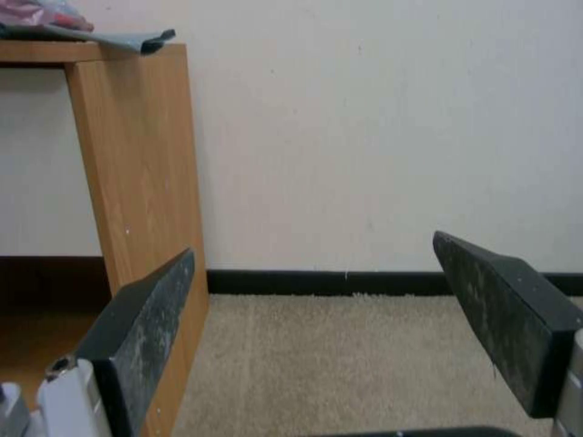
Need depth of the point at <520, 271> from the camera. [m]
0.089 m
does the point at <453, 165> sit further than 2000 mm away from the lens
No
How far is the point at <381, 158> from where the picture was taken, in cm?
64.4 cm
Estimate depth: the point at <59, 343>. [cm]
52.4 cm
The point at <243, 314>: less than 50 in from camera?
Yes
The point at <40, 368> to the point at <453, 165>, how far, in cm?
83.2 cm
